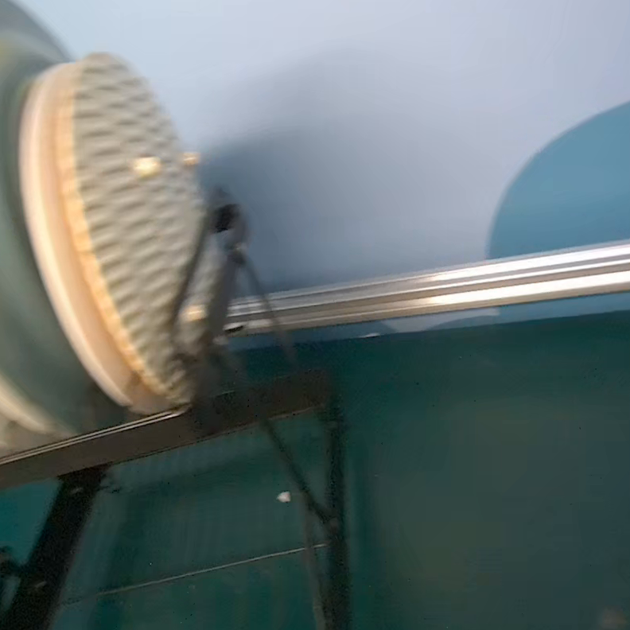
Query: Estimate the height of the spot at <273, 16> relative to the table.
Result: It's 318 mm up.
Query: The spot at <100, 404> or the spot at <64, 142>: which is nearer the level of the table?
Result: The spot at <100, 404> is lower.
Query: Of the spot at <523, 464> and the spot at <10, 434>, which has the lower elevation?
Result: The spot at <523, 464> is lower.
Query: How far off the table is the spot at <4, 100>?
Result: It's 368 mm up.
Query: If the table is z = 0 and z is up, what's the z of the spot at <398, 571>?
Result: Its height is 0 mm.
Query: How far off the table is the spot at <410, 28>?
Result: It's 278 mm up.
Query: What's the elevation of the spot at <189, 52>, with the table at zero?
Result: It's 317 mm up.
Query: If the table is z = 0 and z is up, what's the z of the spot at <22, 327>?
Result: Its height is 301 mm.
